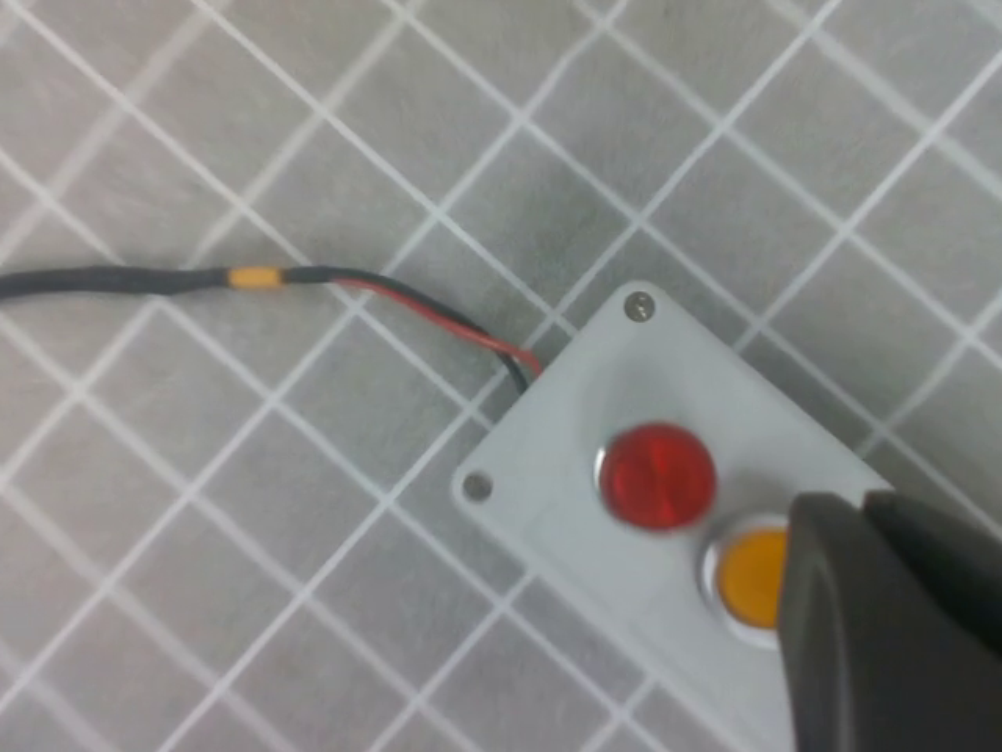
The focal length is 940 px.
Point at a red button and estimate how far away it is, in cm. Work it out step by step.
Position in the image: (655, 473)
Opposite edges: (598, 476), (716, 476)
Size in pixels = 716 − 598 = 118 px
True size ≈ 2.6 cm
Distance from the camera = focal length × true size / size in pixels = 940 × 2.6 / 118 = 20.7 cm
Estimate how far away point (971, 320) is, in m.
0.273
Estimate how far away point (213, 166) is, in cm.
28.2
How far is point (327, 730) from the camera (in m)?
0.293
